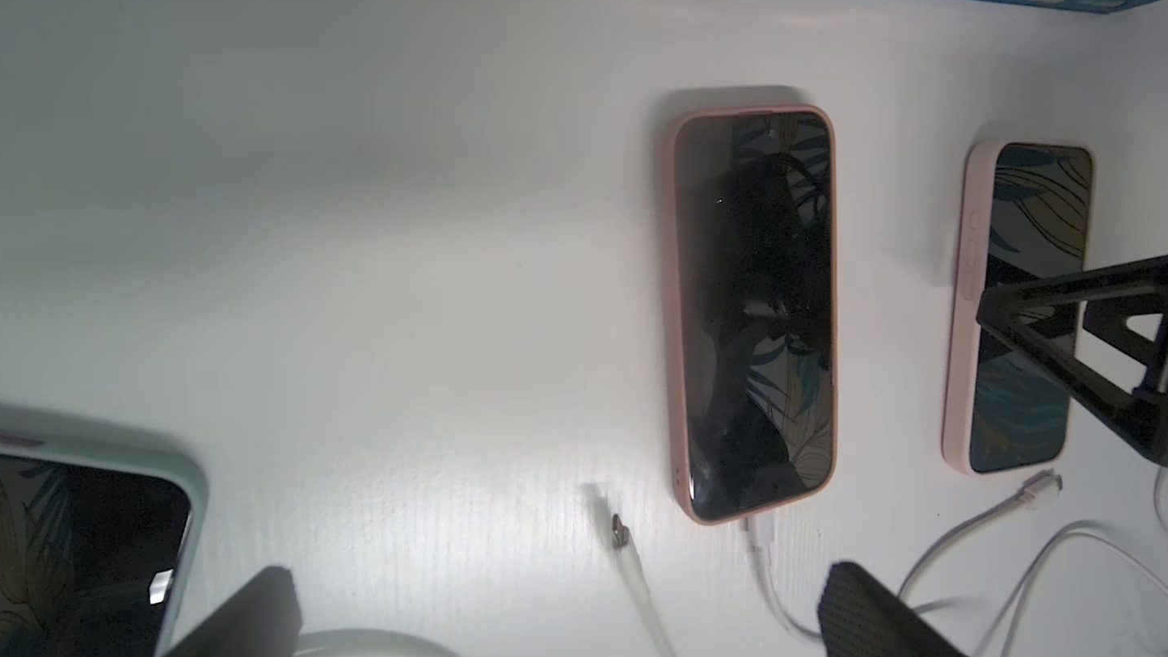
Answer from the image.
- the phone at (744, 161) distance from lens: 20 centimetres
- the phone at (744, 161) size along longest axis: 15 centimetres
